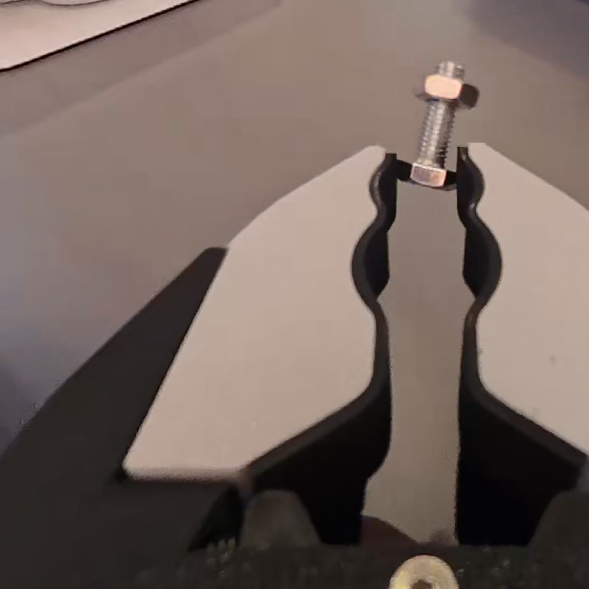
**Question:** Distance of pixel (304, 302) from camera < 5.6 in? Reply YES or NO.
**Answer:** YES

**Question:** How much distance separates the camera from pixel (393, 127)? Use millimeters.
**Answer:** Pixel (393, 127) sits about 323 mm away.

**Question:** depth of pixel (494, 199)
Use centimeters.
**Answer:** I'd say 9.9 cm.

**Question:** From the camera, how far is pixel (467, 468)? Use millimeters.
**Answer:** Estimated at 206 mm.

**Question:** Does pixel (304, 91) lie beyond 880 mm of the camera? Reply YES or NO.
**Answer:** NO

